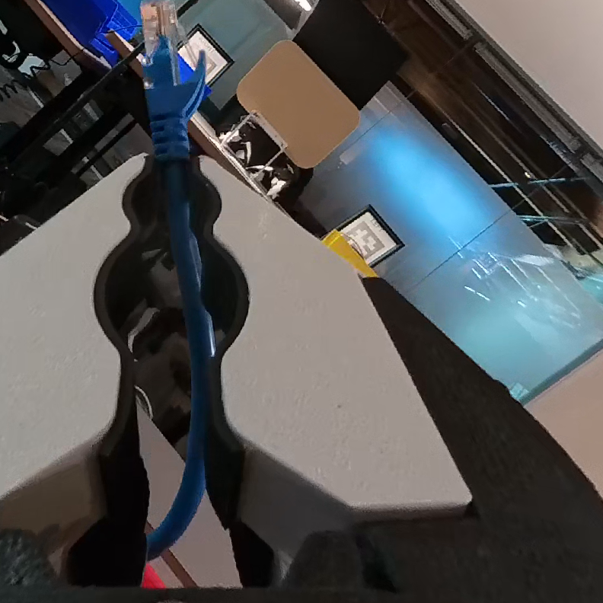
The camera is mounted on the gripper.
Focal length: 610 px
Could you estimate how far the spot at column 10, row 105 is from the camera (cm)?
326.9cm

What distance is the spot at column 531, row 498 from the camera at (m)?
0.075m

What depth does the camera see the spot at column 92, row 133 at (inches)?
82.4in

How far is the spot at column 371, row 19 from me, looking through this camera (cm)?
156.5cm

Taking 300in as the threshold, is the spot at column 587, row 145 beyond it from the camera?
nope

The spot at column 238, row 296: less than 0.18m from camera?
yep

